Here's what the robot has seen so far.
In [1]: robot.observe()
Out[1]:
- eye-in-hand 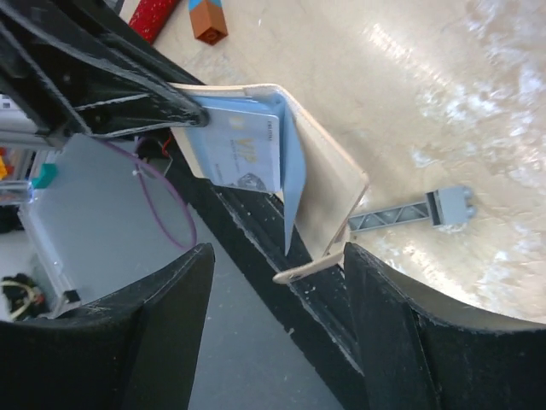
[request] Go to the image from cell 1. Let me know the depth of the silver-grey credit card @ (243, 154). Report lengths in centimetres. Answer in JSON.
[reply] {"value_cm": 23.3}
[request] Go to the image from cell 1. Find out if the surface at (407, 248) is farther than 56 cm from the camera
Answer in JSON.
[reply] {"value": false}
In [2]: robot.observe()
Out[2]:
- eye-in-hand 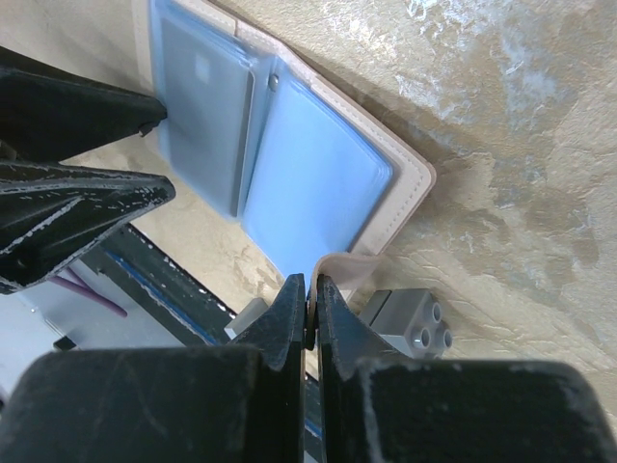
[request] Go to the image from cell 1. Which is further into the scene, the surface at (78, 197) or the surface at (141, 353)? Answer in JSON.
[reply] {"value": "surface at (78, 197)"}
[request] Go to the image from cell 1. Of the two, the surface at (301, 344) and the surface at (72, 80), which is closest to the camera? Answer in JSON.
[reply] {"value": "surface at (72, 80)"}
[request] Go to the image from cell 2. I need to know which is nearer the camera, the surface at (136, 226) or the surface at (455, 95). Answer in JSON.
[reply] {"value": "surface at (455, 95)"}
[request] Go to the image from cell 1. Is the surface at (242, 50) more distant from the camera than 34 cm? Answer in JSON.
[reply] {"value": true}
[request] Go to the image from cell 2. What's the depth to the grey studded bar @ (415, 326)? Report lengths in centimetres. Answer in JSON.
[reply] {"value_cm": 16.0}
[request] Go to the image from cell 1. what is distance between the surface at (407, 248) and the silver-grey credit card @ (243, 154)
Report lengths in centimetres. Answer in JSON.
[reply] {"value_cm": 19.7}
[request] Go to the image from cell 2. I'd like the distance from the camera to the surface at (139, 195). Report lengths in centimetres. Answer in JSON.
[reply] {"value_cm": 16.4}
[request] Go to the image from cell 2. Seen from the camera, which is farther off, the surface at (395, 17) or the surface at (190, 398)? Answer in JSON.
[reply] {"value": "surface at (395, 17)"}
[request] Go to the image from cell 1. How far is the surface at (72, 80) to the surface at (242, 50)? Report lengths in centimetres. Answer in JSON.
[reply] {"value_cm": 27.7}
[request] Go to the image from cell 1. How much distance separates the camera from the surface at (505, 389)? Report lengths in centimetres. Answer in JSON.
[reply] {"value_cm": 4.8}
